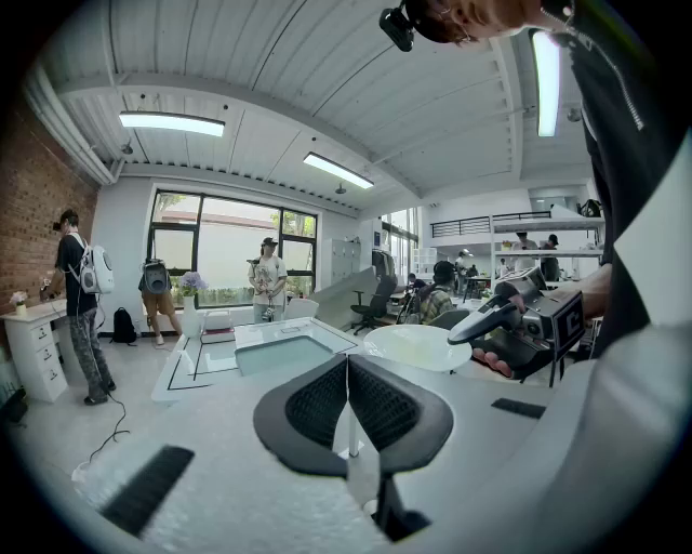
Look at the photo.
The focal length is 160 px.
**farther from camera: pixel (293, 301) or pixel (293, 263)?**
Pixel (293, 263).

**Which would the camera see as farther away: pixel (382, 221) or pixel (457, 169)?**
Pixel (382, 221).

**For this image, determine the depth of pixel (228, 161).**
204cm.

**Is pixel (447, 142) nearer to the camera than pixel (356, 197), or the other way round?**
Pixel (447, 142).

